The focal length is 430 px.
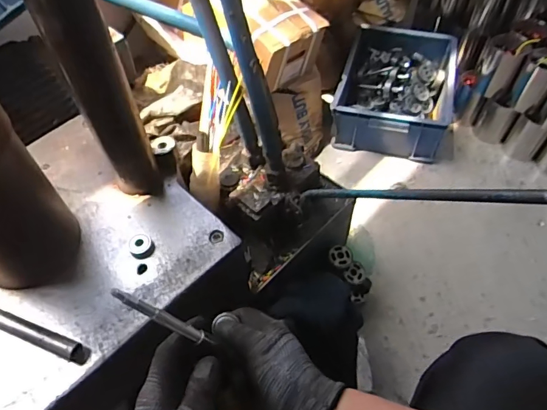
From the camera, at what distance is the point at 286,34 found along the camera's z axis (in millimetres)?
951

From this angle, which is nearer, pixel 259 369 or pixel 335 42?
pixel 259 369

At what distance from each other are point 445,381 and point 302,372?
0.202m

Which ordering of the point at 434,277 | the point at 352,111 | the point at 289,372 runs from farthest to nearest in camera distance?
the point at 352,111 > the point at 434,277 > the point at 289,372

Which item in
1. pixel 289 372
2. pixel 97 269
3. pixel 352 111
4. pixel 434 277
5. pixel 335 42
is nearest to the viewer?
pixel 289 372

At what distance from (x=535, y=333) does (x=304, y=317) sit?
1.810 feet

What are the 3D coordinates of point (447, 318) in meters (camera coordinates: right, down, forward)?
(0.376, 0.247, 0.941)

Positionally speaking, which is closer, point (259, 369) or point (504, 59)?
point (259, 369)

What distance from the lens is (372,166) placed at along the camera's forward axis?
1165 millimetres

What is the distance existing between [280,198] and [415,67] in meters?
0.727

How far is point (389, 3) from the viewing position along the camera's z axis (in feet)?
4.190

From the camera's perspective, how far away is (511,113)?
1.108 m

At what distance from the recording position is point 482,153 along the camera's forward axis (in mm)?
1179

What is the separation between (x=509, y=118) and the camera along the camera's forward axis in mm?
1118

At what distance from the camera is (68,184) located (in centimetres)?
61.3

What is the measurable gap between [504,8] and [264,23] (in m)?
0.667

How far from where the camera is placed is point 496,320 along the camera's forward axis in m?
0.913

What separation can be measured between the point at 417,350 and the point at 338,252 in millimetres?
267

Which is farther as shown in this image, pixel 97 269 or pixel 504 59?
pixel 504 59

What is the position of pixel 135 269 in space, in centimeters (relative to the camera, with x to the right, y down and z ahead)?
(-17.7, 8.3, 53.4)

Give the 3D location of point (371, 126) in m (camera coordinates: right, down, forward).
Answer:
(0.246, -0.200, 1.102)

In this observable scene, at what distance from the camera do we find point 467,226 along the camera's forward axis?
3.277 feet

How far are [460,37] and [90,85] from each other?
1162mm
